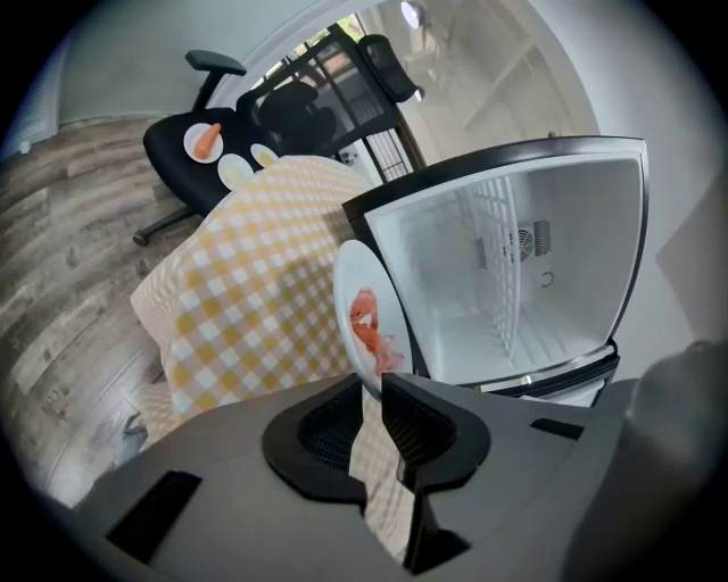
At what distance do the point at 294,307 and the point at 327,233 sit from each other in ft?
0.383

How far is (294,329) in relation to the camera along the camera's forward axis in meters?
0.138

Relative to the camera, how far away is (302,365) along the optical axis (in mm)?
134

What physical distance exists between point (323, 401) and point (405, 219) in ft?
1.227

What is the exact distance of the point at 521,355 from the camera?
0.286m

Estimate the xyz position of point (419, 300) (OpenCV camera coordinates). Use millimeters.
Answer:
(100, 21, 326)

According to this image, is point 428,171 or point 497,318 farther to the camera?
point 497,318

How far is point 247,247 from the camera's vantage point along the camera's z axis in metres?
0.116

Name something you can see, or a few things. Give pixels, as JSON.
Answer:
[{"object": "plate", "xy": [366, 308]}]

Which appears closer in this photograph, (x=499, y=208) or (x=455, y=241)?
(x=499, y=208)

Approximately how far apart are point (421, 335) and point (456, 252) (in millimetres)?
225

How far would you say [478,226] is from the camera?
32.8 cm

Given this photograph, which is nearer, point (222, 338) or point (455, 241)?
point (222, 338)

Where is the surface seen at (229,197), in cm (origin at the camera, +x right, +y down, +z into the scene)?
(-11.5, -7.7, 11.0)

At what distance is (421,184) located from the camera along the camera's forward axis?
0.508 feet

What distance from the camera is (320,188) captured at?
22.9 cm

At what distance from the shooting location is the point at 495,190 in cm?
19.0

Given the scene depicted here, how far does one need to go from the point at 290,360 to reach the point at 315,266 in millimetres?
100
